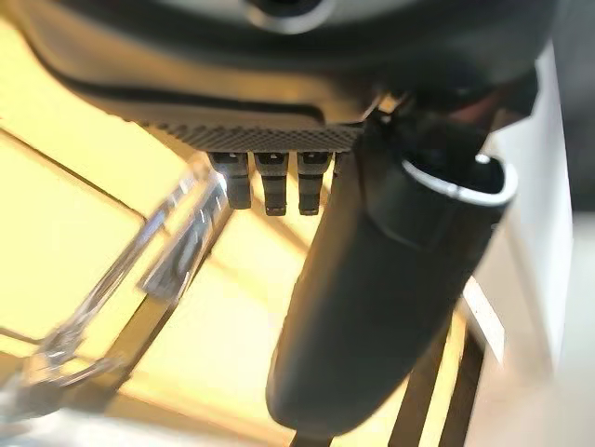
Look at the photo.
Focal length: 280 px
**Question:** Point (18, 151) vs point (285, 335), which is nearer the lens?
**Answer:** Point (285, 335)

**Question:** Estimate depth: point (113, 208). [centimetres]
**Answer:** About 45.3 centimetres

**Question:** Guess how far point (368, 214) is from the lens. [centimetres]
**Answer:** About 6.0 centimetres

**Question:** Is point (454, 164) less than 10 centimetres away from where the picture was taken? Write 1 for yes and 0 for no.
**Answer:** 1

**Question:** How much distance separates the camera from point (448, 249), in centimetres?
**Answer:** About 5.9 centimetres

